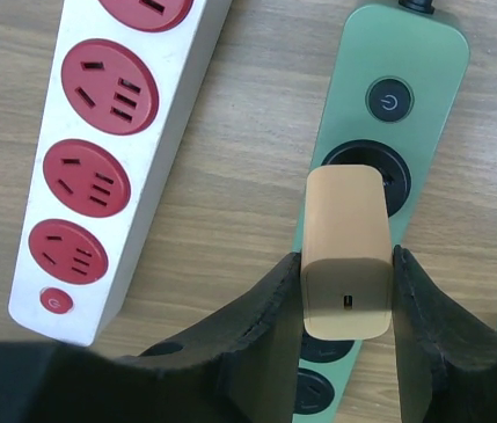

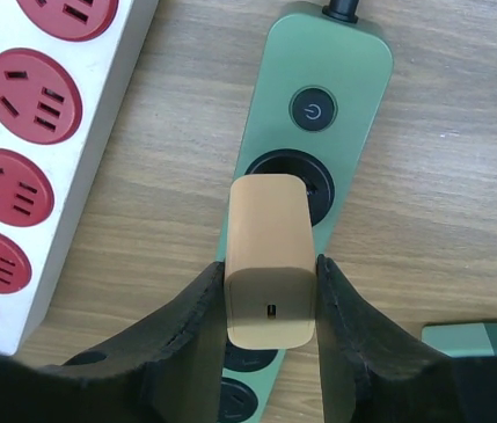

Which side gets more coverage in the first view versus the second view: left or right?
Left.
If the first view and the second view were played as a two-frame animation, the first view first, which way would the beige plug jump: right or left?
Left.
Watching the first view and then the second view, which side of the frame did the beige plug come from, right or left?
Right.
